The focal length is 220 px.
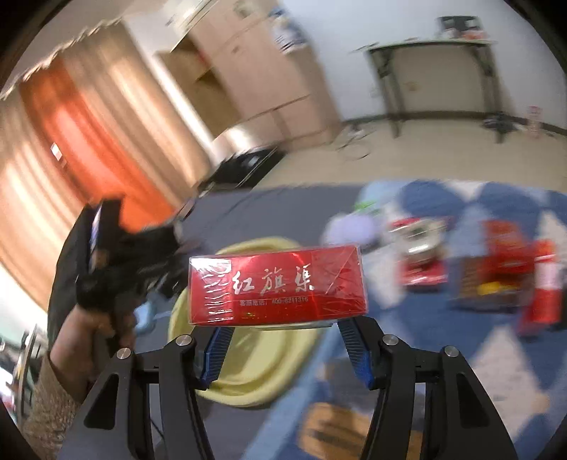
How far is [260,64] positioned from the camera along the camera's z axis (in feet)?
4.531

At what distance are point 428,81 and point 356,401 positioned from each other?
6.834ft

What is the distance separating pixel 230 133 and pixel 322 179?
1326 millimetres

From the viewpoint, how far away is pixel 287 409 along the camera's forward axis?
18.9 centimetres

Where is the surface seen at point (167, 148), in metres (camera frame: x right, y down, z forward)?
(-1.200, -0.937, 1.870)

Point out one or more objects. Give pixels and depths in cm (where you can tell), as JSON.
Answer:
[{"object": "red cellophane-wrapped box", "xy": [277, 286], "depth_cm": 6.9}, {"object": "yellow basin", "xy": [248, 368]}]

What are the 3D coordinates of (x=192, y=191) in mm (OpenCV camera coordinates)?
(-985, -522, 2156)

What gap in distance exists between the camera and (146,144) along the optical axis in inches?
67.70

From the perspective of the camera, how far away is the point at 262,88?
1570 mm

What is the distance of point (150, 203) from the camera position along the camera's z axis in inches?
73.18

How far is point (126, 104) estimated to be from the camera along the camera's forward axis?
4.864 feet

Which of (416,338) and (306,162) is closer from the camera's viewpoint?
(416,338)

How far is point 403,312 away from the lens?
0.714ft

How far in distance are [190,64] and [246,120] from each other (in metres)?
0.952

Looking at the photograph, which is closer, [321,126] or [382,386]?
[382,386]

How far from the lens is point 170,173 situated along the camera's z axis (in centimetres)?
194.7

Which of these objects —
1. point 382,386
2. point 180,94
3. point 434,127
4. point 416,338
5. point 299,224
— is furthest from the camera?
point 180,94

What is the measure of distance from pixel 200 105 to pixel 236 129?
1.559 ft
